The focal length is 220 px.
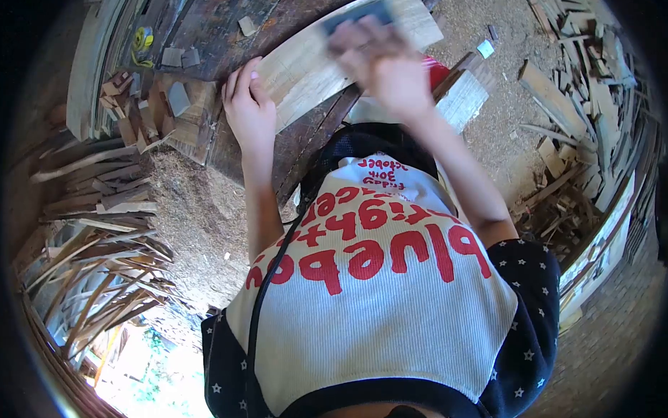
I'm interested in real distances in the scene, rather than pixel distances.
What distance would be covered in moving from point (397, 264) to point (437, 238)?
0.037 m

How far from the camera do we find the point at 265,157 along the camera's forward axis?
0.878 feet

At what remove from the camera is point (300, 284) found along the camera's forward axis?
160 millimetres

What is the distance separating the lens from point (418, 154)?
0.349 meters

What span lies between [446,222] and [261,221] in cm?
23.9

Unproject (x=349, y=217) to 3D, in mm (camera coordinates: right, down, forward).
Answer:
(14, 8, 194)

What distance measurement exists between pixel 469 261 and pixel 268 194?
0.826 feet

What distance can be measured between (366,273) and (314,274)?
0.040m

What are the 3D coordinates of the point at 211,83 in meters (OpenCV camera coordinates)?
(-0.193, -0.195, 0.263)

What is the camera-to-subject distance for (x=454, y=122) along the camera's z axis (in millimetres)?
573

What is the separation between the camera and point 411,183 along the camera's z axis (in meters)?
0.298

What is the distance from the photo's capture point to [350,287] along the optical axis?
15.1 cm

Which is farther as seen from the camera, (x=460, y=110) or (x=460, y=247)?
(x=460, y=110)

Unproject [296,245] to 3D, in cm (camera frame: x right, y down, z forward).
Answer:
(-3.2, 3.1, 18.4)

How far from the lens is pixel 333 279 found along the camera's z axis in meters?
0.156

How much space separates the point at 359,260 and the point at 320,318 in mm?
53

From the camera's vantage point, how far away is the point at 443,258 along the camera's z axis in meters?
0.143

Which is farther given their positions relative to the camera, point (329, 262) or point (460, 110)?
point (460, 110)

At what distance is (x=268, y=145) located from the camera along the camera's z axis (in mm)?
264

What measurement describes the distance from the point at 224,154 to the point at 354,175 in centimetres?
23.1
